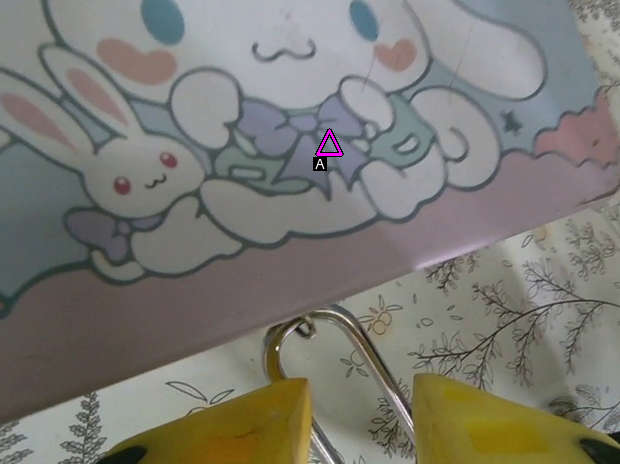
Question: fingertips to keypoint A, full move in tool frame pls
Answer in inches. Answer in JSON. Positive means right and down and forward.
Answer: {"right_in": -0.2, "down_in": -2.2, "forward_in": 0.0}

